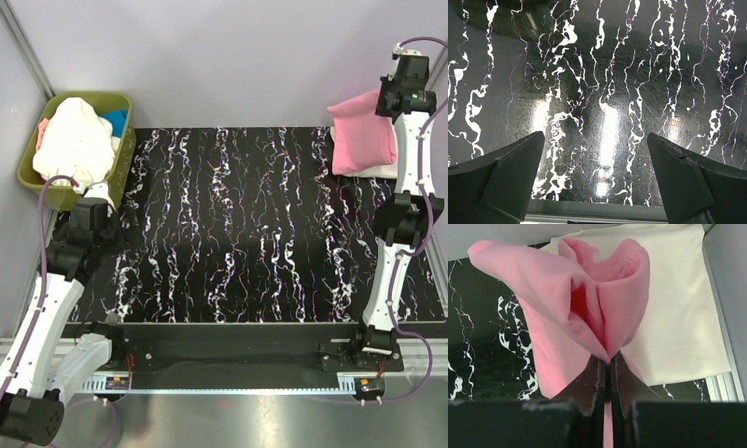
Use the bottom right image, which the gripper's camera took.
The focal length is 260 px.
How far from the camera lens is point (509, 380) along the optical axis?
389 mm

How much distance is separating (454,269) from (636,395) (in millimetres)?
407

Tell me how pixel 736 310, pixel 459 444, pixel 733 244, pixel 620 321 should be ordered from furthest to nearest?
pixel 736 310, pixel 733 244, pixel 620 321, pixel 459 444

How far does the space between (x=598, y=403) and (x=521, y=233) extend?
1.123 feet

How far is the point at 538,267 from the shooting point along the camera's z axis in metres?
0.12

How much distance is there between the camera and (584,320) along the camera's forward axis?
0.12 m

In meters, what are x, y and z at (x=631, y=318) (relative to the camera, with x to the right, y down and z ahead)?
(0.016, -0.008, 0.119)

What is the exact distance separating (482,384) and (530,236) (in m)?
0.22

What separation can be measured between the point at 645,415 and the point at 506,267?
0.416ft

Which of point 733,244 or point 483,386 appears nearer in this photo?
point 733,244

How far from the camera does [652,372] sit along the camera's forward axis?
0.36m

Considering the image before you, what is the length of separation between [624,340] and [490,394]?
0.32m

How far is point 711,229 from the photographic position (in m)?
0.38

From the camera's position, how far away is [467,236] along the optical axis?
340 millimetres

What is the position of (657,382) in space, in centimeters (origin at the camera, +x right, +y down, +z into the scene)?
(8.4, 6.4, 36.4)

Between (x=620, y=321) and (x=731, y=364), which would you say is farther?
(x=731, y=364)

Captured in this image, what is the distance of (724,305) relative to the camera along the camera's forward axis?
0.41 m

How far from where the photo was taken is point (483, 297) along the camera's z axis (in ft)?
1.30

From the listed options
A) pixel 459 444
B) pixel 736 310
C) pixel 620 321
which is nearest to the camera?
pixel 459 444

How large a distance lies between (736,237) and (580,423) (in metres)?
0.38

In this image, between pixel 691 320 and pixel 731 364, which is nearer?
pixel 691 320

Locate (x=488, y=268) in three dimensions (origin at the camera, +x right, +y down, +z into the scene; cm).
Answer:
(-6.2, -3.9, 15.0)

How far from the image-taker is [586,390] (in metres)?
0.09
